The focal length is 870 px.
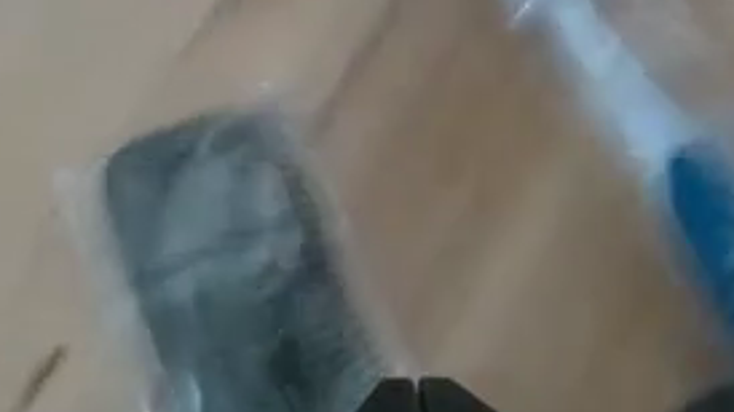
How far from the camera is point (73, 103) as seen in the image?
143 mm

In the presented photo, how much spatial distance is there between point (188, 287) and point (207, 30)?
0.045 metres

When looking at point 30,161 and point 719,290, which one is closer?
point 719,290

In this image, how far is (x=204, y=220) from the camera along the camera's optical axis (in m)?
0.132

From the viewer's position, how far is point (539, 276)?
0.425ft

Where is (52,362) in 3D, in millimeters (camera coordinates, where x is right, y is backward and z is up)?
(-47, -127, -23)

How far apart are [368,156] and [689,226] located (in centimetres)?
4.9

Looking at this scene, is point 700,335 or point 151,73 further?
point 151,73

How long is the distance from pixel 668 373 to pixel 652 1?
62 mm

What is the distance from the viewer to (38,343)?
128 millimetres

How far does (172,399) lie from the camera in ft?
0.398

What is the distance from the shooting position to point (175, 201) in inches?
5.29

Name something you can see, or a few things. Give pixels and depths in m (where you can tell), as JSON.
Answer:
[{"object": "blue toothbrush", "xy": [612, 68]}, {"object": "black comb packet", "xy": [231, 282], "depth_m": 0.128}]

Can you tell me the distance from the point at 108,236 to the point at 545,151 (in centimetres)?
6.9

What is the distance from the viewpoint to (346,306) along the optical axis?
12.6 cm

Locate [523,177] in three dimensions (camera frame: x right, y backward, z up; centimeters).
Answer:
(2.4, -13.5, 0.4)

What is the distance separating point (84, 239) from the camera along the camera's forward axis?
5.26 inches
